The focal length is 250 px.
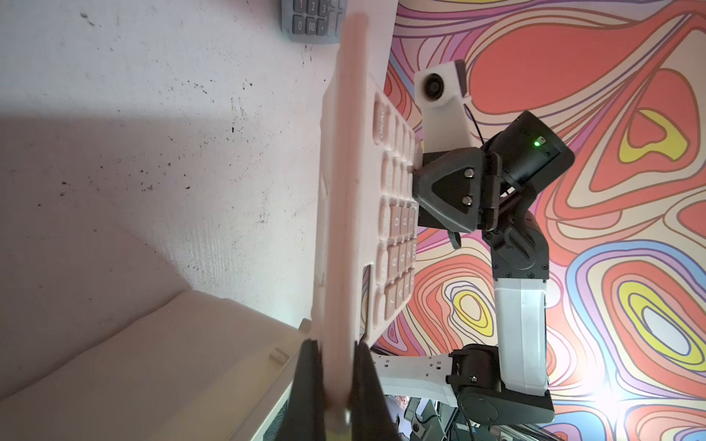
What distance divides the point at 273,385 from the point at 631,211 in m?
0.722

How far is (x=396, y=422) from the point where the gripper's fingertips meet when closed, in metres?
0.683

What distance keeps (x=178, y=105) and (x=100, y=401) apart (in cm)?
18.1

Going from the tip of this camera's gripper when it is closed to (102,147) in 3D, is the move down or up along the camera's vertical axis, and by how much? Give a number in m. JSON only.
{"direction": "up", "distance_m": 0.090}

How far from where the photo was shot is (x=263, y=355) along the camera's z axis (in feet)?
0.552

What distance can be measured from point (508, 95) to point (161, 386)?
26.98 inches

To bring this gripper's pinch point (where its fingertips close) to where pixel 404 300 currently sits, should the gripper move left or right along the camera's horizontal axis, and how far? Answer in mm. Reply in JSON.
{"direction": "right", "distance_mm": 33}

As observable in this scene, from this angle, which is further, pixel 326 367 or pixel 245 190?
pixel 245 190

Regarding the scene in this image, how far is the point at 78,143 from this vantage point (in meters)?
0.140

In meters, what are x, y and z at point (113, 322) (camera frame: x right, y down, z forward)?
(-0.179, 0.074, 0.183)

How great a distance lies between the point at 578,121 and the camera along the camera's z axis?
19.70 inches

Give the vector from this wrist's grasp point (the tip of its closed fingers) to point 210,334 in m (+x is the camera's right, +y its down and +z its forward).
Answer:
(-0.107, 0.032, 0.089)

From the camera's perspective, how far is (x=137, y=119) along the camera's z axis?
0.533ft

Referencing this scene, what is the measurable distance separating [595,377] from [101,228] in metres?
0.982

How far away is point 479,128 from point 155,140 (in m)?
0.604

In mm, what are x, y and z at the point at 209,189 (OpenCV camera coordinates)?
(-132, -24, 225)

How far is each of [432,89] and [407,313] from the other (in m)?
0.702

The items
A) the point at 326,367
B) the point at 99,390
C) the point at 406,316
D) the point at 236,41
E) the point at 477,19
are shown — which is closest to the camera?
the point at 326,367

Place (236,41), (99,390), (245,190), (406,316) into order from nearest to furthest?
(99,390), (236,41), (245,190), (406,316)

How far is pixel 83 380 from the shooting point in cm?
15.2

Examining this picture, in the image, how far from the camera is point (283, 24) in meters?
0.237

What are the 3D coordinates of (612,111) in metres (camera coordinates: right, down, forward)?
(0.499, -0.192, 0.477)

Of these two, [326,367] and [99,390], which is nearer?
[326,367]

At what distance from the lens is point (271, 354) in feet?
0.548

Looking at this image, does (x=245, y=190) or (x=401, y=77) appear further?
(x=401, y=77)

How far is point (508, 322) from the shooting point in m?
0.334

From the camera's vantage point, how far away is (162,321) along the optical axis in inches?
7.69
